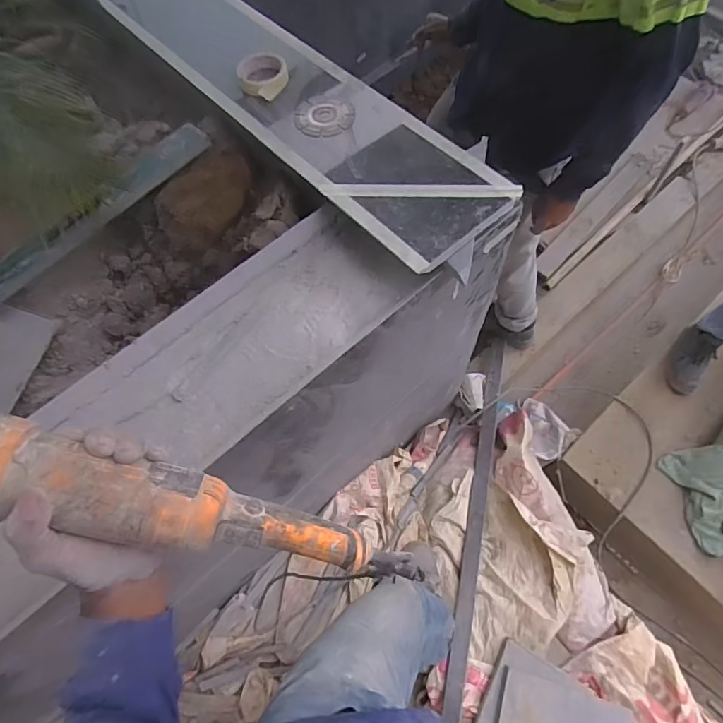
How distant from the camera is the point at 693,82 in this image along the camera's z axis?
1.886 m

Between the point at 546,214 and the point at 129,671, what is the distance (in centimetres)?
101.9

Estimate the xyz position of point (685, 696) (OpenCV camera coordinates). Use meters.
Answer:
(0.786, 0.812, 1.172)

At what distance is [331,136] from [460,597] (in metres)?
1.124

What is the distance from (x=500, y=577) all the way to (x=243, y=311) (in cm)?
99.3

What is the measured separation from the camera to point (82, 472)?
1.141 feet

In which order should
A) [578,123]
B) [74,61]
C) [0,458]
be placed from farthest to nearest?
[74,61] > [578,123] > [0,458]

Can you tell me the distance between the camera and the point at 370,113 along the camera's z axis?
0.812 meters

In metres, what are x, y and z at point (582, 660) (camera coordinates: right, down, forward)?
(0.564, 0.762, 1.232)

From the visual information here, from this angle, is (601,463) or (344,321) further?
(601,463)

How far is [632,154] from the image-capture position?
1849mm

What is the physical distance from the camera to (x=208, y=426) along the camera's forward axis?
2.248 ft

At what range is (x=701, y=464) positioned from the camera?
1.487 m

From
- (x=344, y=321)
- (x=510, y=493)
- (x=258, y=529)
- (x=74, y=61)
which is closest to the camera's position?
(x=258, y=529)

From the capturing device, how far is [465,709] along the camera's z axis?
1128 millimetres

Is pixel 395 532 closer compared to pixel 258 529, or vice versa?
pixel 258 529

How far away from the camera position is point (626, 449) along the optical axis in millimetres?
1566

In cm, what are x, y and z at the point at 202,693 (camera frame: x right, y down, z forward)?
(-37.9, 79.5, 115.7)

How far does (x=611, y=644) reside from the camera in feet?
4.088

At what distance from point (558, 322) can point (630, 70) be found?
42.57 inches

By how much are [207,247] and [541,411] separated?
1.297 meters

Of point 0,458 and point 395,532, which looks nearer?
point 0,458

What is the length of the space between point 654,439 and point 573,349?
1.345 feet
